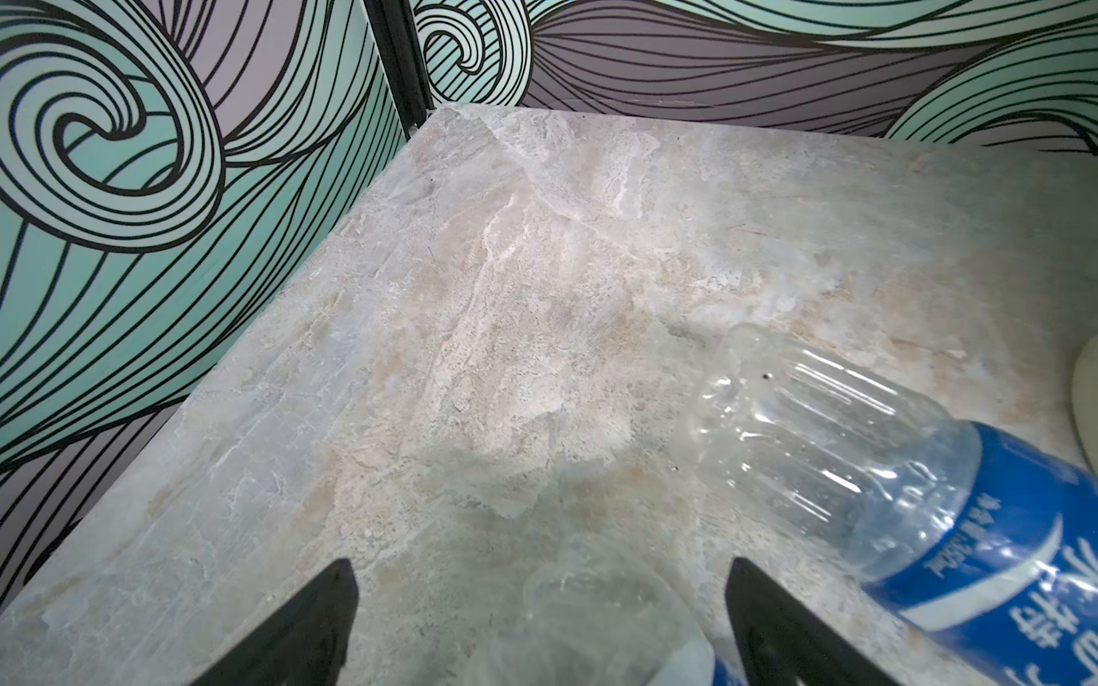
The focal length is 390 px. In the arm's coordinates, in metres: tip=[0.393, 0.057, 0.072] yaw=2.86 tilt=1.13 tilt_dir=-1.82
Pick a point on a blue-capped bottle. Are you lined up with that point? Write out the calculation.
Blue-capped bottle: pixel (958, 520)
Where the gripper would land if lowered straight down: (548, 609)
Error right in the image ≈ 0.113 m
Error up in the image ≈ 0.012 m
Image right, in the arm's axes = (cos(yaw), sin(yaw)) = (cos(2.86), sin(2.86)) = (-0.961, 0.278)
Image up, in the arm's axes = (-sin(yaw), cos(yaw)) = (-0.278, -0.961)
Move = error right · image right + error up · image up = 0.113 · (-0.961, 0.278) + 0.012 · (-0.278, -0.961) = (-0.112, 0.020) m
Target = tip + move = (0.393, 0.057) + (-0.112, 0.020) = (0.281, 0.077) m
Distance to move = √((-0.112)² + 0.020²) = 0.114 m
Lined up (within 0.02 m)? 0.114 ≥ 0.02, so no
